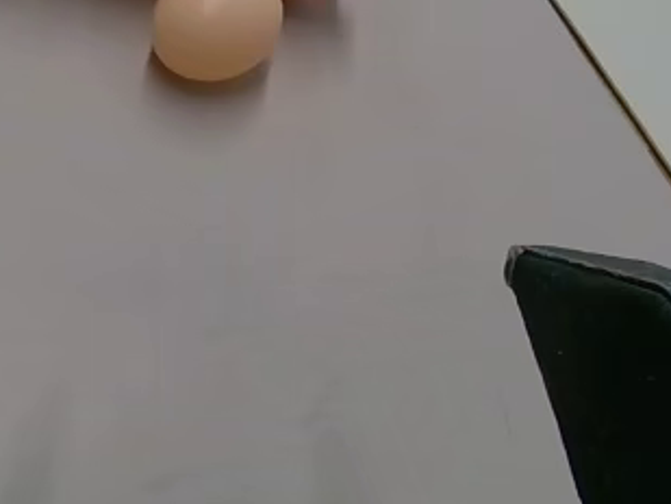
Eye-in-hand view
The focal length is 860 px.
distance from camera to the spot at pixel 650,194: 36 centimetres
the spot at pixel 176,122 z distance from camera: 28 centimetres
the spot at pixel 596,281 depth estimate: 9 centimetres
estimated depth of the spot at pixel 324,339: 25 centimetres
the spot at pixel 320,363 observed depth: 25 centimetres
lens-to-spot at pixel 648,207 distance: 35 centimetres
the spot at pixel 324,339 distance from the spot at pixel 250,424: 4 centimetres
the spot at pixel 250,424 depth value: 23 centimetres
